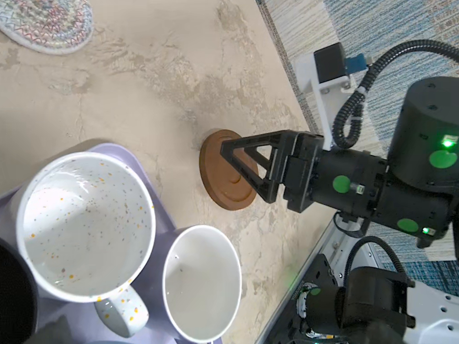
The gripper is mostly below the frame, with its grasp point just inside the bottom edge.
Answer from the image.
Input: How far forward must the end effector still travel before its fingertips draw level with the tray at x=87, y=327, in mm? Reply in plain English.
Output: Depth-wise, along the approach, the tray at x=87, y=327 lies in front of the fingers by 120 mm.
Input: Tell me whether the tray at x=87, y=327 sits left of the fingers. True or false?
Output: True
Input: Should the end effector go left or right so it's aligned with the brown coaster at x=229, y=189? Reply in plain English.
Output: Measured against the claw, the brown coaster at x=229, y=189 lies right.
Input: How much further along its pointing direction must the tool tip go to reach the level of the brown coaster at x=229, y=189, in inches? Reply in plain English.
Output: The along-axis distance from the fingertips to the brown coaster at x=229, y=189 works out to 11.8 in.
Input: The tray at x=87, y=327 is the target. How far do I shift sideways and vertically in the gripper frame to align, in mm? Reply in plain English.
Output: The sideways and vertical offset from the gripper's axis to the tray at x=87, y=327 is 112 mm left and 151 mm down.
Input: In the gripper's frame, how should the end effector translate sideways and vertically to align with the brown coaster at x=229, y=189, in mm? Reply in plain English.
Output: To center the brown coaster at x=229, y=189 on the tool axis, the gripper moves 22 mm right and 127 mm down.
